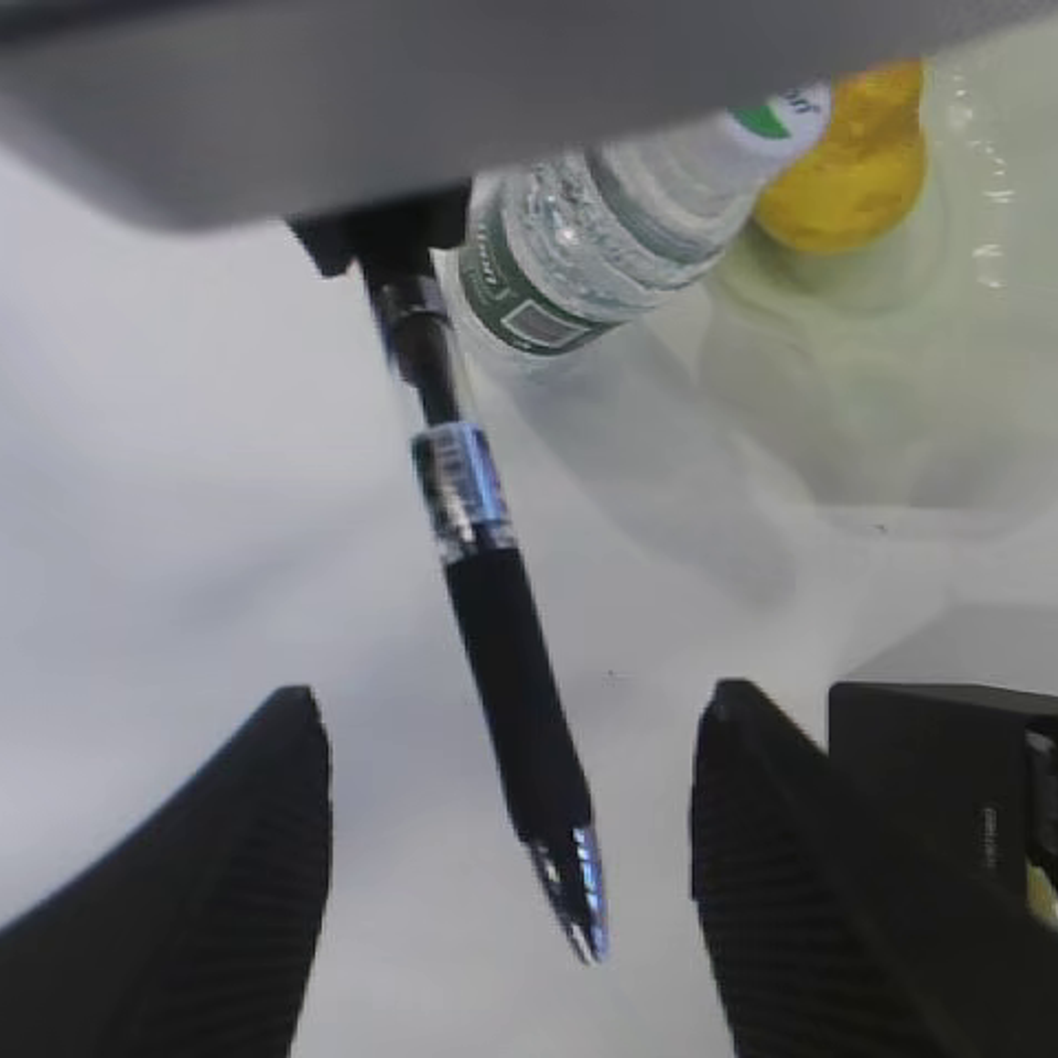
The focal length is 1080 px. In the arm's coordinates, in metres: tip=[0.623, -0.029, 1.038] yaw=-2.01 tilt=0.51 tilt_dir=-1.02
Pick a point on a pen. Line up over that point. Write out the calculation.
Pen: pixel (492, 594)
Spot straight below the gripper: (271, 558)
Error right in the image ≈ 0.011 m
Error up in the image ≈ 0.010 m (measured parallel to the ground, though from here the point appears below the landing spot)
Image right, in the arm's axes = (cos(yaw), sin(yaw)) = (cos(-2.01), sin(-2.01)) = (-0.425, -0.905)
Image up, in the arm's axes = (-sin(yaw), cos(yaw)) = (0.905, -0.425)
Move = error right * image right + error up * image up = 0.011 * (-0.425, -0.905) + 0.010 * (0.905, -0.425) = (0.004, -0.014) m
Target = tip + move = (0.623, -0.029) + (0.004, -0.014) = (0.627, -0.043) m
Length of the move = sqrt(0.004^2 + (-0.014)^2) = 0.015 m
Lined up before the move (within 0.02 m)? 0.015 < 0.02, so yes
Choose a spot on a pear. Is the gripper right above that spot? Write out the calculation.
Pear: pixel (849, 179)
Spot straight below the gripper: (271, 558)
Error right in the image ≈ 0.195 m
Error up in the image ≈ 0.130 m
Image right, in the arm's axes = (cos(yaw), sin(yaw)) = (cos(-2.01), sin(-2.01)) = (-0.425, -0.905)
Image up, in the arm's axes = (-sin(yaw), cos(yaw)) = (0.905, -0.425)
Move = error right * image right + error up * image up = 0.195 * (-0.425, -0.905) + 0.130 * (0.905, -0.425) = (0.035, -0.232) m
Target = tip + move = (0.623, -0.029) + (0.035, -0.232) = (0.658, -0.261) m
Length of the move = sqrt(0.035^2 + (-0.232)^2) = 0.235 m
Lined up (within 0.02 m)? 0.235 >= 0.02, so no
